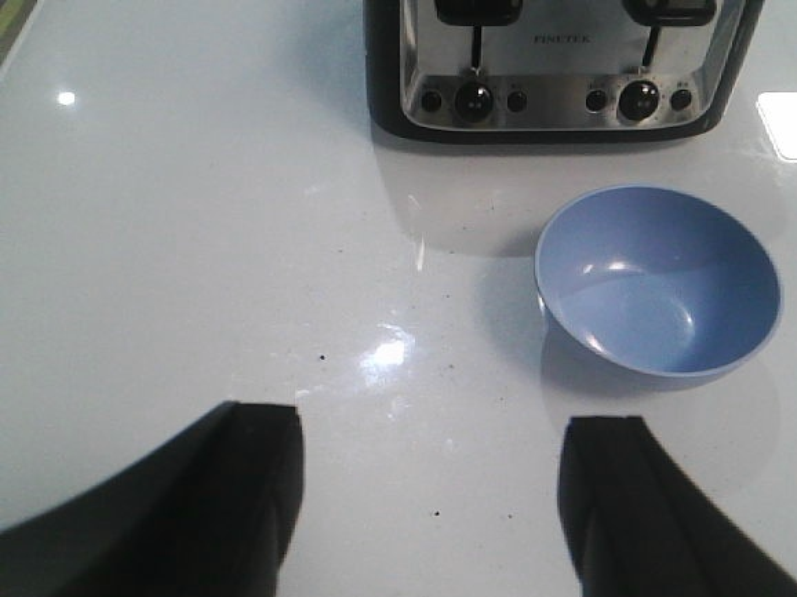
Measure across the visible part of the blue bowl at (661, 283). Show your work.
True size ≈ 13.3 cm
Edges: (538, 242), (776, 321)
Apparent size = √((776 - 538)² + (321 - 242)²) = 251 px
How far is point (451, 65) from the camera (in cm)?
46.0
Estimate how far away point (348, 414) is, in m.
0.387
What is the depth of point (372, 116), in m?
0.505
